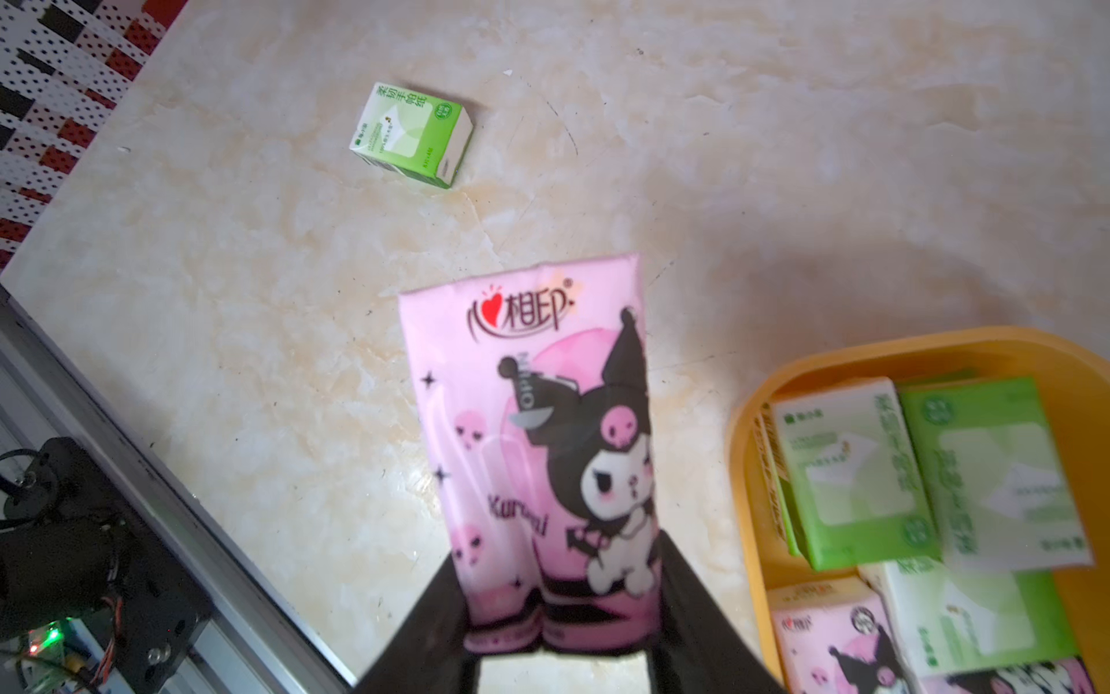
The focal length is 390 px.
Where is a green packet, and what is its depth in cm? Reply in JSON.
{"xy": [414, 128], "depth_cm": 27.4}
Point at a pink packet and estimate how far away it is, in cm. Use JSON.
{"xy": [526, 343], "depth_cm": 7.1}
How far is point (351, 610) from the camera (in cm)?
26.7
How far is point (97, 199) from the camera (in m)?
0.35
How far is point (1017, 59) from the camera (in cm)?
24.4
